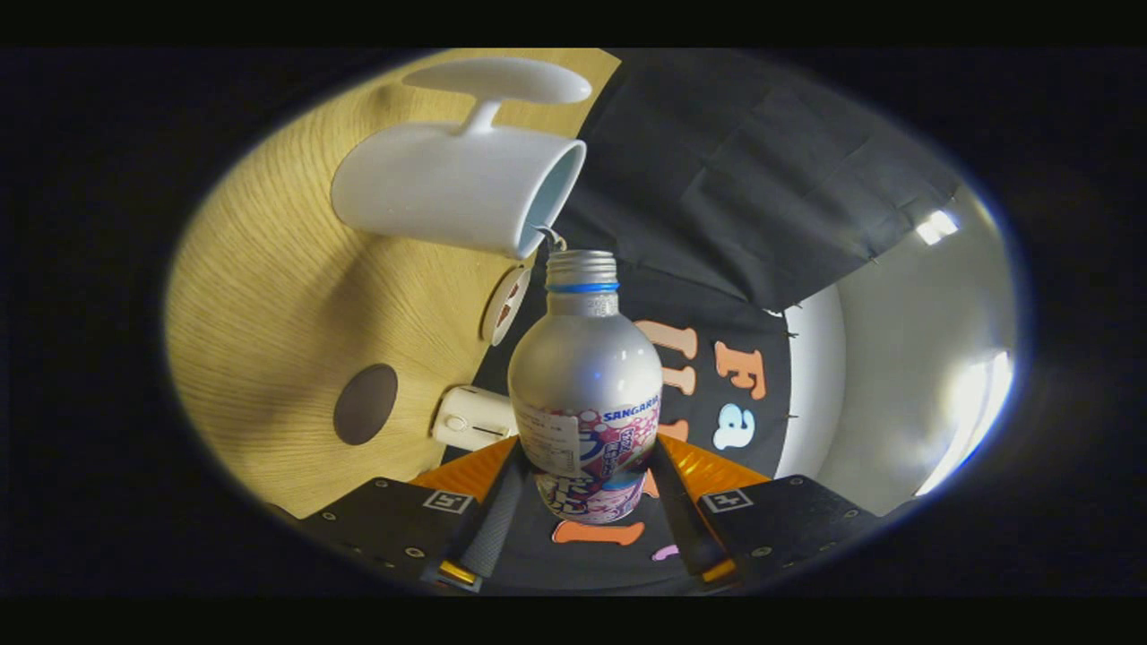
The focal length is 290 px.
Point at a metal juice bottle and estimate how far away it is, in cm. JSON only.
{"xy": [583, 361], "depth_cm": 10.0}
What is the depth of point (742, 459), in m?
0.862
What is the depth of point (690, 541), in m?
0.069
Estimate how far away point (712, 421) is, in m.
0.886
